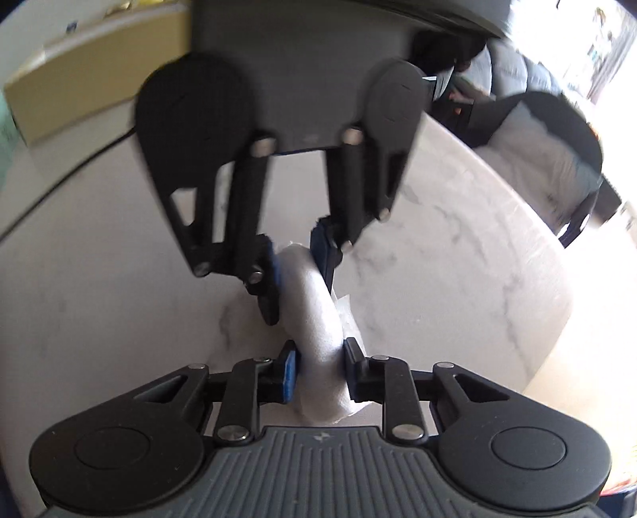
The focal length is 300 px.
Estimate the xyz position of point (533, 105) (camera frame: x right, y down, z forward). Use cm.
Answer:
(69.9, -55.9, 67.1)

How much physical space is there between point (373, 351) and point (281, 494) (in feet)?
0.50

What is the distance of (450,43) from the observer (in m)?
0.71

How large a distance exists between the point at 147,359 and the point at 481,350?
232 millimetres

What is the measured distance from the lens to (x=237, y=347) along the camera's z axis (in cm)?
17.2

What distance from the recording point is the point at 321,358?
0.12m

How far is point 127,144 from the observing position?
252 millimetres

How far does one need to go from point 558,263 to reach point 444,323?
0.21m

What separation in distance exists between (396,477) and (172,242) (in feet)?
0.69

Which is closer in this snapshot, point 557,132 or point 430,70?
point 557,132

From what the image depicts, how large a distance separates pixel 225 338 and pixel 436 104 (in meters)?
1.06

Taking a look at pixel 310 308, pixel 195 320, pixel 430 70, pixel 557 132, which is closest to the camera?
pixel 310 308

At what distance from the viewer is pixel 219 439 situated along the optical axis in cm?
5.2

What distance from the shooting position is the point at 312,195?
9.71 inches

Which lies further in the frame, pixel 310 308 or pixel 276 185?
pixel 276 185

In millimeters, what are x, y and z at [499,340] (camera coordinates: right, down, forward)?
(143, 52, 205)

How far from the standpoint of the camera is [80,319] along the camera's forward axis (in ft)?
0.51

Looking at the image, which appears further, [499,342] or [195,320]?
[499,342]

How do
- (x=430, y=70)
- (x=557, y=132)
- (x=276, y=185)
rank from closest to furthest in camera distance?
(x=276, y=185) < (x=557, y=132) < (x=430, y=70)

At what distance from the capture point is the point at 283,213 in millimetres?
231

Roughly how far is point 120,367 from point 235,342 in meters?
0.08

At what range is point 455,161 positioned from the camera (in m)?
0.32

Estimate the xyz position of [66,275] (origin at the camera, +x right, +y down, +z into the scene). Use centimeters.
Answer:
(-19.9, -0.1, 16.9)
